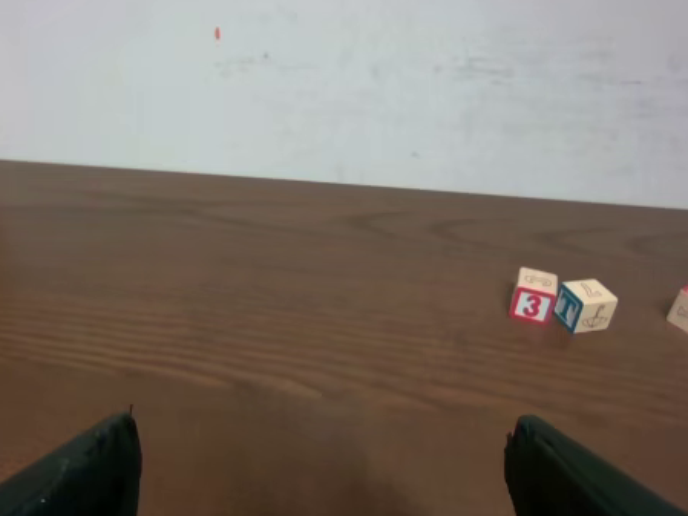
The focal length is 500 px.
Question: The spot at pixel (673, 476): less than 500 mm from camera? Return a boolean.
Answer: True

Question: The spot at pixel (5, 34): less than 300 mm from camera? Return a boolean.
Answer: False

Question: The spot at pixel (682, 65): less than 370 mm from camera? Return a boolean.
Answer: False

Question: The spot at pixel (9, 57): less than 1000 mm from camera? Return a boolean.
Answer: True

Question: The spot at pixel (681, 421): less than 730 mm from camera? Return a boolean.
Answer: True

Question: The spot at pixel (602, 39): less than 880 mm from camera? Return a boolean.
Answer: True

